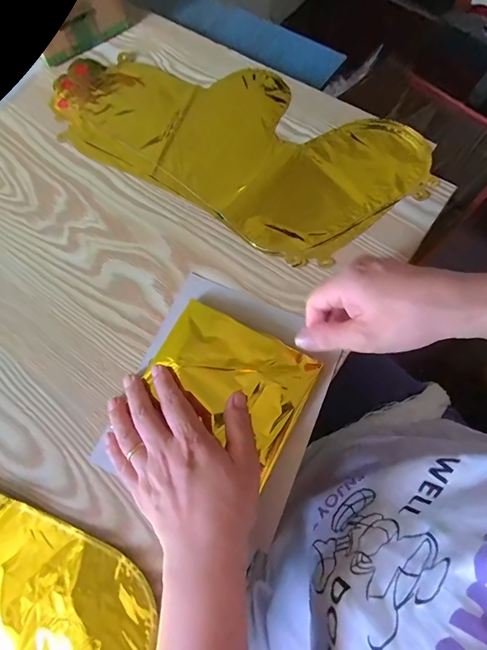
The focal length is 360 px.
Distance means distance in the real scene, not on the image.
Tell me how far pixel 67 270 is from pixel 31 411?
14.2 cm

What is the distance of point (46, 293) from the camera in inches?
14.22

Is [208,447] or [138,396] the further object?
[138,396]

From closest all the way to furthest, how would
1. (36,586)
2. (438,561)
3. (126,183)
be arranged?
(438,561), (36,586), (126,183)

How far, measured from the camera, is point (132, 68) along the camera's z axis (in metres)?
0.468

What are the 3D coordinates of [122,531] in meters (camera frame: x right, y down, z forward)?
(-0.096, 0.163, 0.283)

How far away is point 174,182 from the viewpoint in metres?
0.402

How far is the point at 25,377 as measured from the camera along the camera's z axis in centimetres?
33.4

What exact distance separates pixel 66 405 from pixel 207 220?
229 mm

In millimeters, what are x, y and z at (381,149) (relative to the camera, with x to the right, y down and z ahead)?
(156, -198, 404)

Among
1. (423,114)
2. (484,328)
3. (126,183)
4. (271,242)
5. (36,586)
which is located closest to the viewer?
(484,328)

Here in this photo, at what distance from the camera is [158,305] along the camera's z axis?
35.1 cm

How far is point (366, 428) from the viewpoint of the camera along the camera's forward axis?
0.453 metres

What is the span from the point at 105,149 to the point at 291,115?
22.5 centimetres

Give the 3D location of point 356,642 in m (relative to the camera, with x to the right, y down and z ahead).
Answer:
(0.066, 0.184, 0.207)

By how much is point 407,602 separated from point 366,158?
398mm

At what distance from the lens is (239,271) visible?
0.361 metres

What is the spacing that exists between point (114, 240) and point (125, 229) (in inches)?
0.66

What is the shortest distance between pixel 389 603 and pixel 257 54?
0.638 m

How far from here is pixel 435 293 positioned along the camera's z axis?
234 millimetres

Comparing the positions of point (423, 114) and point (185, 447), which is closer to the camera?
point (185, 447)

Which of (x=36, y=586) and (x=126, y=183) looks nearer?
(x=36, y=586)

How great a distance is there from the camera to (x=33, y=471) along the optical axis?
30.3 cm
